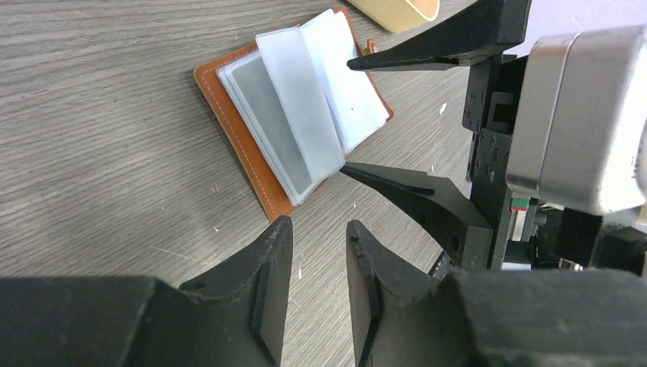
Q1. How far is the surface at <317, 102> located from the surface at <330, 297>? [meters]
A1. roughly 0.144 m

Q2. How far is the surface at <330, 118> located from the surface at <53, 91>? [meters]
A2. roughly 0.155 m

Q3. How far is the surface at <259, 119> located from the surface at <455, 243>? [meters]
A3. roughly 0.126 m

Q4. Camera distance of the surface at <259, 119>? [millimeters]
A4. 194 mm, roughly.

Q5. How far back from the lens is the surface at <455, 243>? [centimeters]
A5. Estimated at 15.4 cm.

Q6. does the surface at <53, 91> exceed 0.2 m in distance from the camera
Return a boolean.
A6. False

